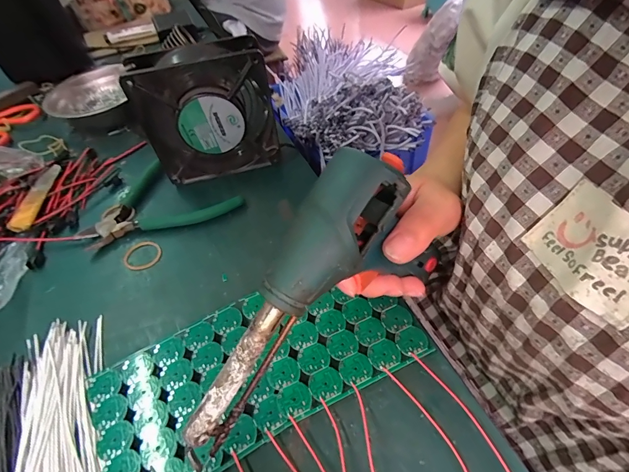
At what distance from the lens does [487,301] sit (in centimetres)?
20.4

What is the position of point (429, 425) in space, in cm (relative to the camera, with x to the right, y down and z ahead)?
(6.9, 11.4, 20.8)

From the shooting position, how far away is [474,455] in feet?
0.65

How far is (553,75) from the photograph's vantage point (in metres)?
0.18

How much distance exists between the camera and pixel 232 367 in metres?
0.17

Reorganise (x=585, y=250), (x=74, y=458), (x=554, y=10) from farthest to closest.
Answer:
1. (x=74, y=458)
2. (x=554, y=10)
3. (x=585, y=250)

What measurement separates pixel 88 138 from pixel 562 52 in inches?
19.53

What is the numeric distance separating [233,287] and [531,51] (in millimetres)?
252

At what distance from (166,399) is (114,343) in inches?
2.63

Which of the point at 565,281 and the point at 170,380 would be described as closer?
the point at 565,281

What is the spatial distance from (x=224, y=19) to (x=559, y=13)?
46.85 inches

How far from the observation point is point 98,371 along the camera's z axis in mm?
235

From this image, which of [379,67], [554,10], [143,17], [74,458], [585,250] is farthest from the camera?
[379,67]

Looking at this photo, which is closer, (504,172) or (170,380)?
(504,172)

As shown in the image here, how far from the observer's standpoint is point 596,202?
0.506 feet

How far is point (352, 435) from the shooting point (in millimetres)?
208

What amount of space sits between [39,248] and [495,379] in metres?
0.40

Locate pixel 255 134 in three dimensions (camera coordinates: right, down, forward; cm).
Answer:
(-6.7, -11.5, 39.1)

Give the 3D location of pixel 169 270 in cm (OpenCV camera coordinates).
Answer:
(-12.5, 3.0, 29.8)

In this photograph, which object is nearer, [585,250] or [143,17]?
[585,250]

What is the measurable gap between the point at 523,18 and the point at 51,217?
415mm

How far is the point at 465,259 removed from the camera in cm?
21.7

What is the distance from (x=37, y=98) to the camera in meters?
0.50
